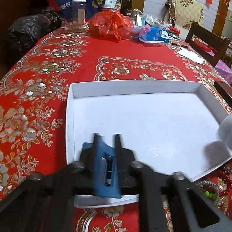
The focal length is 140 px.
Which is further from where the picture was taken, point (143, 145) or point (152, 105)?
point (152, 105)

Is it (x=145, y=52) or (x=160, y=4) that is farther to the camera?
(x=160, y=4)

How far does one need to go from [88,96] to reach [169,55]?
1.399ft

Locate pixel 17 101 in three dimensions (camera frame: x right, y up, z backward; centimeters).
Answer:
(-21.0, 2.8, -24.0)

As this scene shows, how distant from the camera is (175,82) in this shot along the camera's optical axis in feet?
0.990

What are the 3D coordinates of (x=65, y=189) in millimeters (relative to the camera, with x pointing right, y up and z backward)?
(-26, -39, -62)

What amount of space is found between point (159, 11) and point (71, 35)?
8.077ft

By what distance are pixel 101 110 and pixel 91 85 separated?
0.169ft

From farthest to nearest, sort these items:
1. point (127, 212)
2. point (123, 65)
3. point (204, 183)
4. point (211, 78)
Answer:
point (211, 78) > point (123, 65) > point (204, 183) > point (127, 212)

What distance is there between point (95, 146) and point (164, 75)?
0.353m

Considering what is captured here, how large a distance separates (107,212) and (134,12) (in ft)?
3.382

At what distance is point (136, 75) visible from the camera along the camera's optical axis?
1.170 feet

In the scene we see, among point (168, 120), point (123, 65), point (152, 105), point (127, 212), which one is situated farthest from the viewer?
point (123, 65)

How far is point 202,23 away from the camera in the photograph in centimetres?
203.4

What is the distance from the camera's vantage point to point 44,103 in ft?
0.810

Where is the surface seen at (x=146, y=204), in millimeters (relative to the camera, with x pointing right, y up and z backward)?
(15, -42, -54)

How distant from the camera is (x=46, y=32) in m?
0.664

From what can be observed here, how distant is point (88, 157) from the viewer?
0.303 feet

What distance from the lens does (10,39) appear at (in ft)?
1.597

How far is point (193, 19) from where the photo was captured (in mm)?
2007

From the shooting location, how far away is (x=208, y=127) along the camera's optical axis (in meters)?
0.258

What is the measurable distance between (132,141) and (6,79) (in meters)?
0.359
